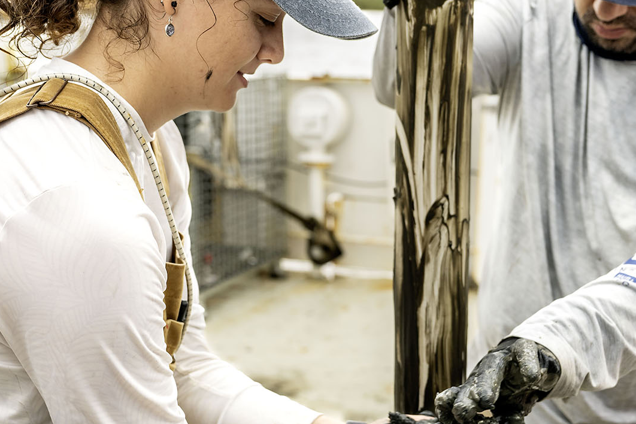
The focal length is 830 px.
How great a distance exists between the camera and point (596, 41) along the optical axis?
4.91 ft

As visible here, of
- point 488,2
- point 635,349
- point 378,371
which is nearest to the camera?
point 635,349

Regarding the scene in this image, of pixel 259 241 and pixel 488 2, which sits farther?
pixel 259 241

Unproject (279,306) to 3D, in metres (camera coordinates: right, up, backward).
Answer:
(-0.24, -0.61, -5.35)

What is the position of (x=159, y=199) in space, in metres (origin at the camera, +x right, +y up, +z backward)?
(-0.21, 0.02, -1.11)

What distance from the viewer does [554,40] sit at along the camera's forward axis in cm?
158

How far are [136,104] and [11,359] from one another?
0.34 meters

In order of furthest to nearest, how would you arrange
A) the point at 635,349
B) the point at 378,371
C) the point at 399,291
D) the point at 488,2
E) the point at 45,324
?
the point at 378,371
the point at 488,2
the point at 399,291
the point at 635,349
the point at 45,324

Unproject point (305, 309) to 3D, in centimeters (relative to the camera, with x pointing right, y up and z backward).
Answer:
(-8, -62, -531)

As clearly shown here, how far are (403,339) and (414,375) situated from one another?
0.21 ft

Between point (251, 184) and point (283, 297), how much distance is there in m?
0.80

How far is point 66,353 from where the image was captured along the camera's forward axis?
2.90 ft

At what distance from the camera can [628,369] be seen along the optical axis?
3.89 ft

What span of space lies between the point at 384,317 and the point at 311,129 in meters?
1.42

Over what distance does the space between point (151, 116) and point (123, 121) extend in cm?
6

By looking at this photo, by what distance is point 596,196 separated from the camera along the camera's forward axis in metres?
1.50

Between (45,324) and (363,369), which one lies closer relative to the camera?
(45,324)

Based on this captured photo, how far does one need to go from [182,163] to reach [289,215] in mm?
4357

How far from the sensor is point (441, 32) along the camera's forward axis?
1.23 meters

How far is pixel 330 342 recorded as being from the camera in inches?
187

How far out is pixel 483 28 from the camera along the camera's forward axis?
5.23ft

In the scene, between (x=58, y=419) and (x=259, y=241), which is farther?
(x=259, y=241)

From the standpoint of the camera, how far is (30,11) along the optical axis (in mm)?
1058
